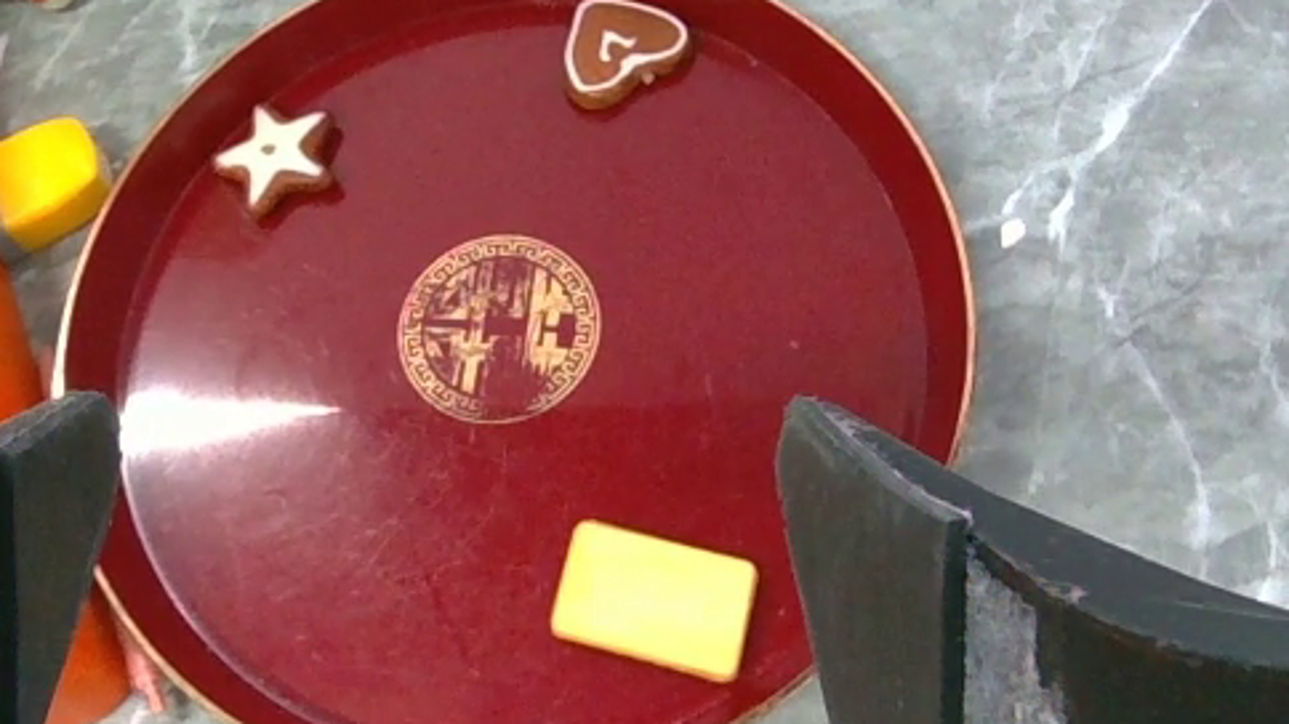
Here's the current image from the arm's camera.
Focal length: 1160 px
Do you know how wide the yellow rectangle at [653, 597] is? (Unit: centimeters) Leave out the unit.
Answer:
3.5
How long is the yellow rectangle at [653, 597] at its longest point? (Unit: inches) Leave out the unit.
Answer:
2.2
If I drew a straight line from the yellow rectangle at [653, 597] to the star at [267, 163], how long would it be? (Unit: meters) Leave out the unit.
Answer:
0.212
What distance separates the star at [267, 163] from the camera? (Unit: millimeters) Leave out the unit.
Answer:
433
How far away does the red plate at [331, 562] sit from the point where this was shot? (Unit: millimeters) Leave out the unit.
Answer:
374
